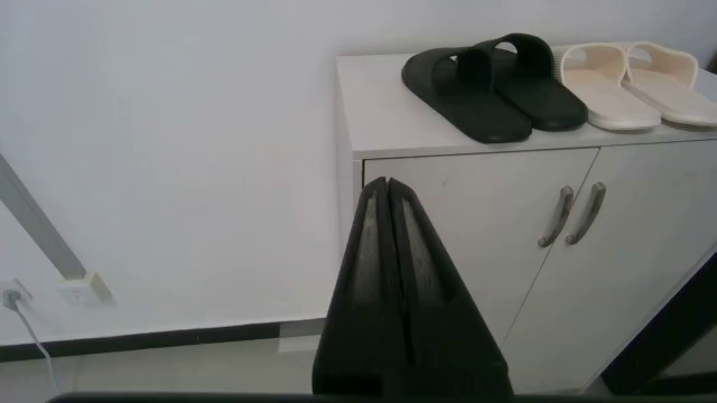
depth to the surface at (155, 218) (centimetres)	53.1
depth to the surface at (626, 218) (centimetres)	34.2
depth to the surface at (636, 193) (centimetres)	32.1
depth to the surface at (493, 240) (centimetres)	33.2
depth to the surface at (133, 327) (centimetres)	67.9
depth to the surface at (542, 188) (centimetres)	29.9
